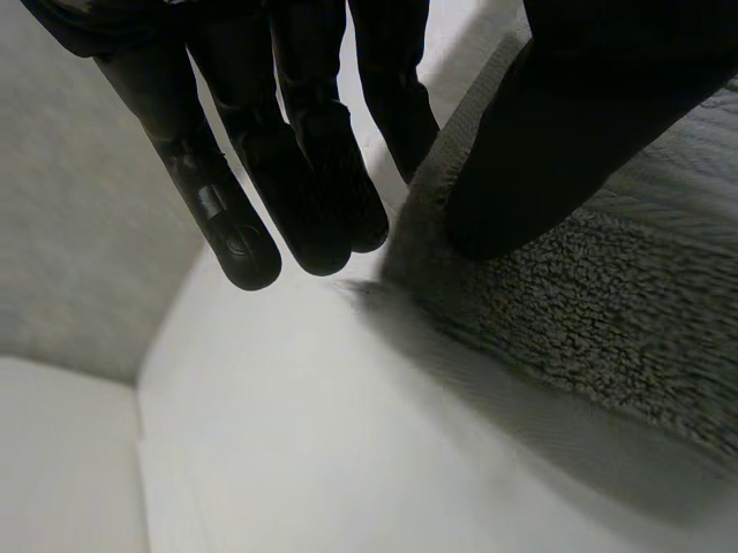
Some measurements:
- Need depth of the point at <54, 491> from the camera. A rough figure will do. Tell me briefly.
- It's roughly 42 cm from the lens.
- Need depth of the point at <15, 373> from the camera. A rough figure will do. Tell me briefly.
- It's roughly 54 cm from the lens.
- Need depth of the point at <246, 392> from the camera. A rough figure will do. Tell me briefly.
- It's roughly 38 cm from the lens.
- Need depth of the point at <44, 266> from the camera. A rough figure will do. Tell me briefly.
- It's roughly 57 cm from the lens.
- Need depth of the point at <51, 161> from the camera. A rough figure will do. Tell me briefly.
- It's roughly 54 cm from the lens.
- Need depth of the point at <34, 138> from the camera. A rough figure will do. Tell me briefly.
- It's roughly 53 cm from the lens.
